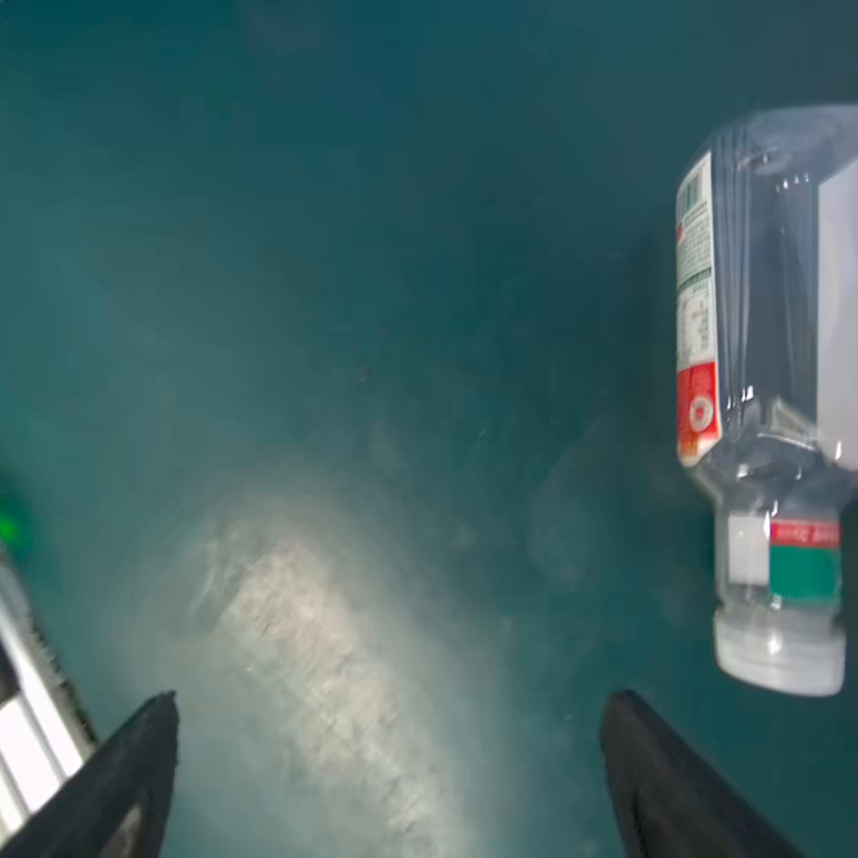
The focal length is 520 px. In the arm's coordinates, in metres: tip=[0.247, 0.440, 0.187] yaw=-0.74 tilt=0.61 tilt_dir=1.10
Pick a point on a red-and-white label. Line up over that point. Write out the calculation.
Red-and-white label: at (697, 332)
Going straight down, the gripper lands at: (436, 577)
Gap right in the image ≈ 0.108 m
Gap up in the image ≈ 0.098 m
Image right, in the arm's axes = (cos(yaw), sin(yaw)) = (cos(-0.74), sin(-0.74)) = (0.738, -0.674)
Image up, in the arm's axes = (-sin(yaw), cos(yaw)) = (0.674, 0.738)
Move = gap right · image right + gap up · image up = 0.108 · (0.738, -0.674) + 0.098 · (0.674, 0.738) = (0.146, 0.000) m
Goal = tip + move = (0.247, 0.440) + (0.146, 0.000) = (0.393, 0.440) m
Length of the move = √(0.146² + 0.000²) = 0.146 m
Already lined up (within 0.02 m)? 0.146 ≥ 0.02, so no
